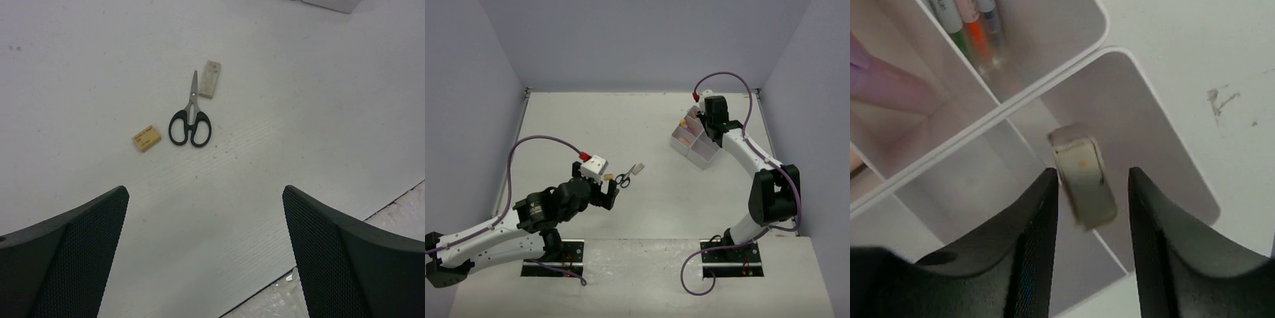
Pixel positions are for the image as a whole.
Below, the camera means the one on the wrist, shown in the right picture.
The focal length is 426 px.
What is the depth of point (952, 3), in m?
0.19
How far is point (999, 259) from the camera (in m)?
0.07
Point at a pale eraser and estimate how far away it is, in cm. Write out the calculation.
Pixel: (1079, 161)
Endpoints: (1061, 182), (1104, 170)
Size in the image = √((1104 - 1061)² + (182 - 170)²) = 45 px
Real size ≈ 1.4 cm
Distance = focal length × real size / size in the image = 426 × 1.4 / 45 = 13.3 cm
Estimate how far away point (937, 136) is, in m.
0.20
